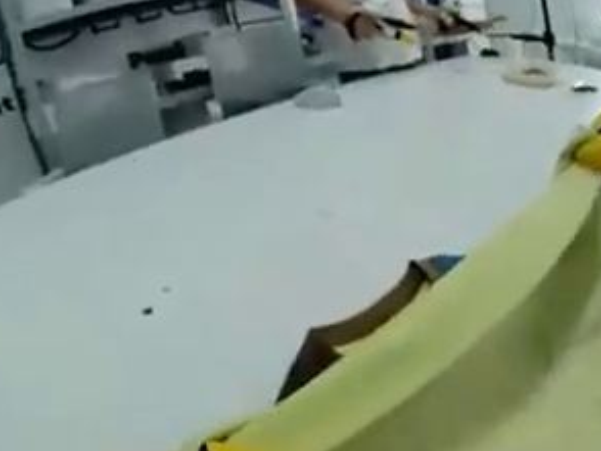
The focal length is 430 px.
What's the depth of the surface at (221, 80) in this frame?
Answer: Approx. 206.4 cm
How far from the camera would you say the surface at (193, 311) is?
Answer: Approx. 34.8 cm
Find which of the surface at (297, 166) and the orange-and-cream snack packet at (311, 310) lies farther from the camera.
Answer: This image doesn't seem to have an orange-and-cream snack packet in it.
